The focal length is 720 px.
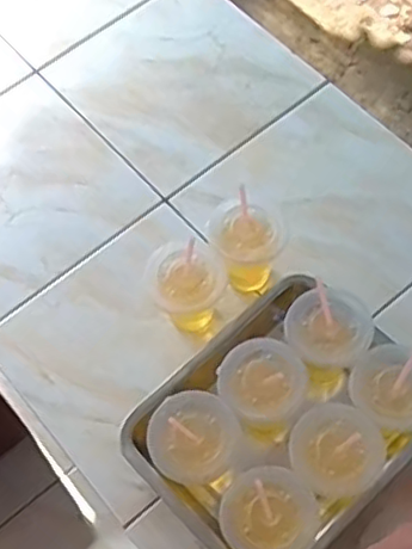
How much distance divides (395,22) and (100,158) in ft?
5.653

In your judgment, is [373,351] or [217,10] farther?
[217,10]

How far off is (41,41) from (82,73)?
0.299ft

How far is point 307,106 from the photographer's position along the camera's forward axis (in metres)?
1.026

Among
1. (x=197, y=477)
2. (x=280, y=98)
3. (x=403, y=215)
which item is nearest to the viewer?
(x=197, y=477)

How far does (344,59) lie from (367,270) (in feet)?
5.154

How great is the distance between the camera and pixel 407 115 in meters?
2.181

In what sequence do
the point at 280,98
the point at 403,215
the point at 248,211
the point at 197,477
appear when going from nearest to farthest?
the point at 197,477 → the point at 248,211 → the point at 403,215 → the point at 280,98

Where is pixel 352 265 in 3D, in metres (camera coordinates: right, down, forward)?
(0.183, -0.010, 0.902)

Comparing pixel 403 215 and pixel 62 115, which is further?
pixel 62 115

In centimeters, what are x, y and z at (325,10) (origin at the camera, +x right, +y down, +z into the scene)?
(39.0, -86.0, 243.1)

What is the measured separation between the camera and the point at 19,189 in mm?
988

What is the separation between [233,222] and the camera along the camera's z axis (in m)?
0.819

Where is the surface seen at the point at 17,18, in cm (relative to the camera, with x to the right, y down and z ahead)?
(-29.0, -39.2, 113.8)

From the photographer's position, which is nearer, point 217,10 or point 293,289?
point 293,289

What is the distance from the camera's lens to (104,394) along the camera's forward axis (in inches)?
33.09

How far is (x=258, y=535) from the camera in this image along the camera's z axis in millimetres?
665

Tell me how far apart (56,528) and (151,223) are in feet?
2.570

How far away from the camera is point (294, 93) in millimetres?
1038

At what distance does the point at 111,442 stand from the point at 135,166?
1.246 ft

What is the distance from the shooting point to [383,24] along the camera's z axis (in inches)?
94.58

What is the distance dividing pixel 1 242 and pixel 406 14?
1923mm

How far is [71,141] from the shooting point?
101.5 centimetres
